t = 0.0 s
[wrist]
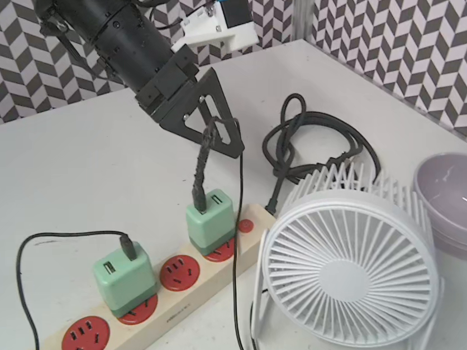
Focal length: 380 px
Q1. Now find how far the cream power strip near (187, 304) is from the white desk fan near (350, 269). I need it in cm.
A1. roughly 15.4 cm

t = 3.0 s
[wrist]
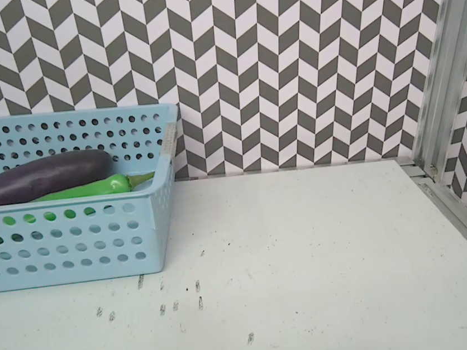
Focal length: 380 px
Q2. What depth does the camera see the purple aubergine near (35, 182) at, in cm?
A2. roughly 40.9 cm

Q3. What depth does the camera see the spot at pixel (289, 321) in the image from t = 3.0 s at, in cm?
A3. roughly 29.5 cm

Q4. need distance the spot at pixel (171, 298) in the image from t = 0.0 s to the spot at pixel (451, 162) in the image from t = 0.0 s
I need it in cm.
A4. roughly 35.1 cm

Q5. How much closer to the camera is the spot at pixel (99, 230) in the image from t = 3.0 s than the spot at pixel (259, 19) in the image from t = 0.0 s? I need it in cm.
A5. 45.2 cm

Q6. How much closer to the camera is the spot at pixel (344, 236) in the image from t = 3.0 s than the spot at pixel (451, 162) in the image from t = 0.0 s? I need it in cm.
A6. 5.8 cm

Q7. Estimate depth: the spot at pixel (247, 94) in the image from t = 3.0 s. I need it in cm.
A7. roughly 48.0 cm

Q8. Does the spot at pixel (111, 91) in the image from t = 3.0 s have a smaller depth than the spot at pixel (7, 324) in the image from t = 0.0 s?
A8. no

